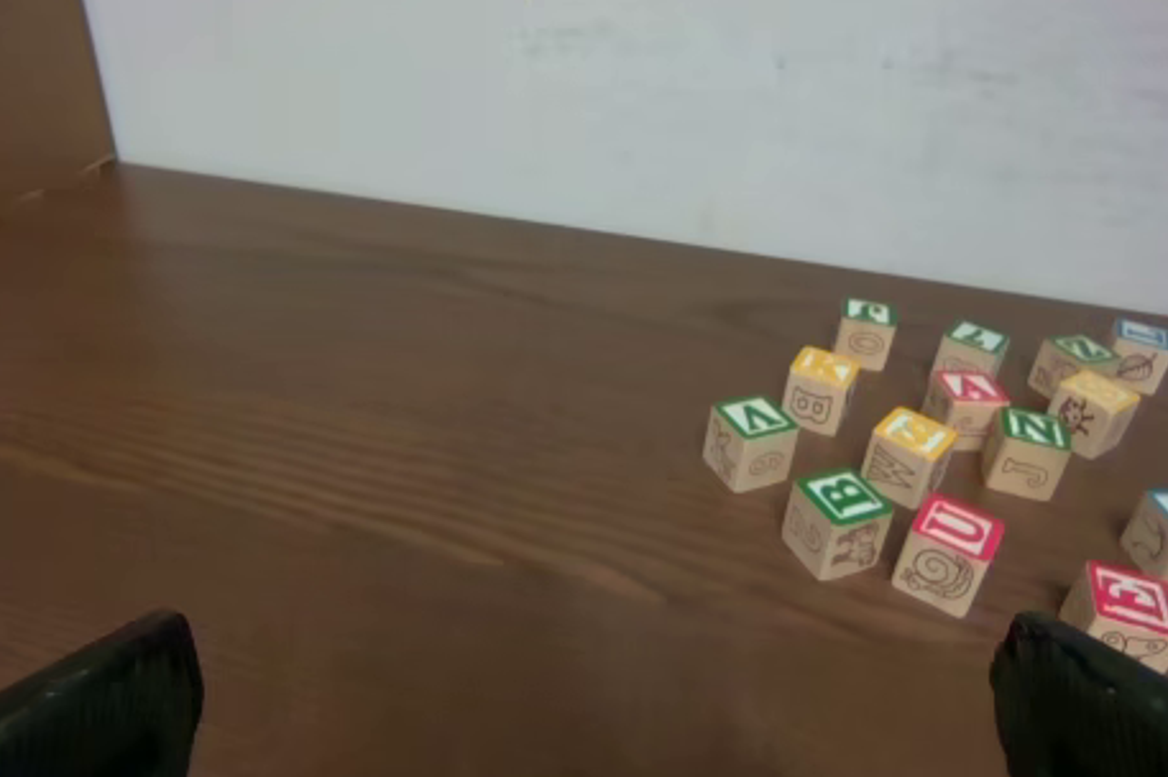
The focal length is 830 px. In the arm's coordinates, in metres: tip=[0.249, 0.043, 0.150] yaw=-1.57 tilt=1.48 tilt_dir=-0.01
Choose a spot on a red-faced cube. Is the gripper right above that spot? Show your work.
Red-faced cube: pixel (1123, 609)
Spot straight below the gripper: below the image
Error right in the image ≈ 0.200 m
Error up in the image ≈ 0.141 m
Image right, in the arm's axes = (cos(yaw), sin(yaw)) = (cos(-1.57), sin(-1.57)) = (0.001, -1.000)
Image up, in the arm's axes = (-sin(yaw), cos(yaw)) = (1.000, 0.001)
Move = error right × image right + error up × image up = 0.200 × (0.001, -1.000) + 0.141 × (1.000, 0.001) = (0.141, -0.200) m
Goal = tip + move = (0.249, 0.043) + (0.141, -0.200) = (0.390, -0.157) m
Length of the move = √(0.141² + (-0.200)²) = 0.245 m
Lined up (within 0.02 m)? 0.245 ≥ 0.02, so no
